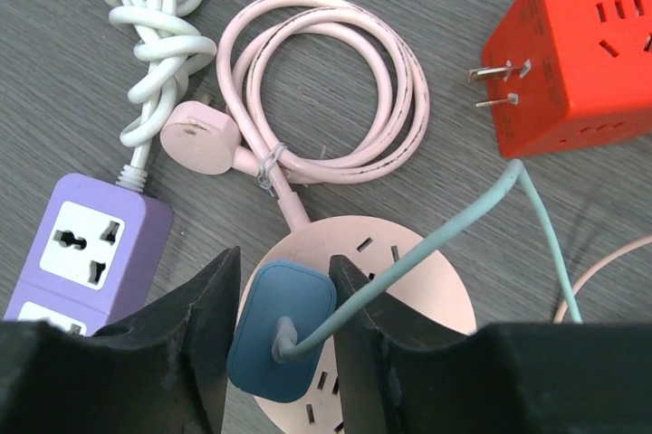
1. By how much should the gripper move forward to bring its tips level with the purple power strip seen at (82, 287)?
I'd say 0.6 cm.
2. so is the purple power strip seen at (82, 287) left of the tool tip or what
Yep.
